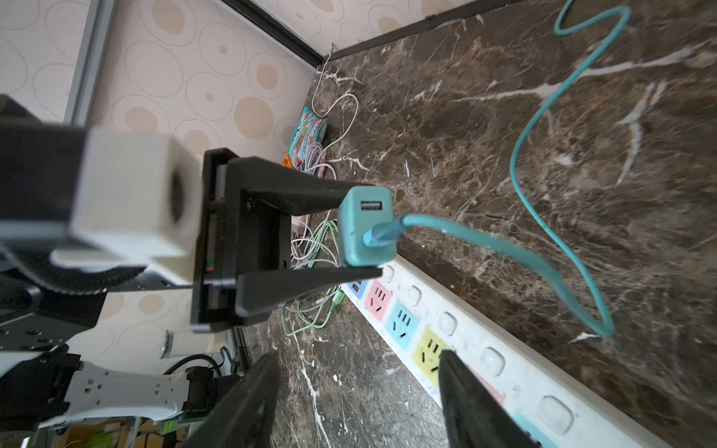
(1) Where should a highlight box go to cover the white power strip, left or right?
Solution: right
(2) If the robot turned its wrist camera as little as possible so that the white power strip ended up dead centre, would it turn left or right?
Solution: right
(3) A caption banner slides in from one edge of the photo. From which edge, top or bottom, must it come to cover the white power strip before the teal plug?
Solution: bottom
